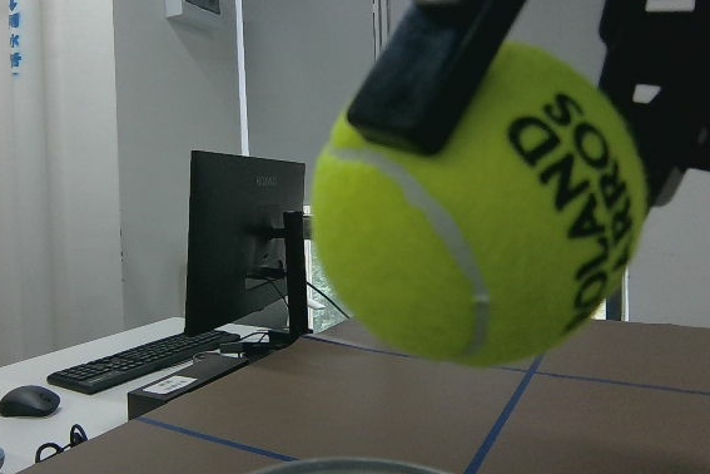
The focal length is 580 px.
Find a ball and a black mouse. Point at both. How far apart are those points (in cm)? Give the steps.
Ball: pixel (475, 251), depth ≈ 12.1 cm
Black mouse: pixel (29, 400), depth ≈ 100.8 cm
Offset in the image plane ≈ 60.8 cm
Depth offset = 100.8 - 12.1 = 88.7 cm
Distance = √(offset in the image plane² + depth offset²) = √(60.8² + 88.7²) = 107.5 cm
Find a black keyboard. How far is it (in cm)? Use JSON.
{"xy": [99, 375], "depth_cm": 115.9}
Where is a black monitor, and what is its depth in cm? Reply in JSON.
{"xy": [243, 270], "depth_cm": 114.4}
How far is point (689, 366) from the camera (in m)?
0.87
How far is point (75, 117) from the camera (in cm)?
232.7
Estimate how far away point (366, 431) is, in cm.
66.6
